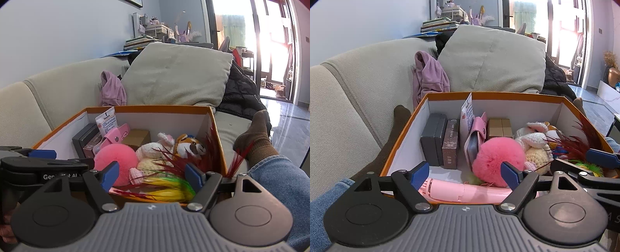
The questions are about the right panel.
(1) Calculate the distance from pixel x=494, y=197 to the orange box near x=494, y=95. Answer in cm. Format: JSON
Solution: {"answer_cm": 17.3}
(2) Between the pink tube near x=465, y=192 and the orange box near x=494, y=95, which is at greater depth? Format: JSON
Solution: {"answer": "orange box"}
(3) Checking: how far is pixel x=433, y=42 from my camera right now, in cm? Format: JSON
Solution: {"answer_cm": 68.4}
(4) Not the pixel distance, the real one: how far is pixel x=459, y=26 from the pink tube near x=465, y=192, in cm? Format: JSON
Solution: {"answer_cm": 67.0}
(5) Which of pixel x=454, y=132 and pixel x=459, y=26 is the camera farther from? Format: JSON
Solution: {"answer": "pixel x=459, y=26"}
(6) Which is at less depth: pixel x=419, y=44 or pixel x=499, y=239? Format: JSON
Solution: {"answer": "pixel x=499, y=239"}
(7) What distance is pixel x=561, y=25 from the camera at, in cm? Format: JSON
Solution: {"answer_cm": 206.5}
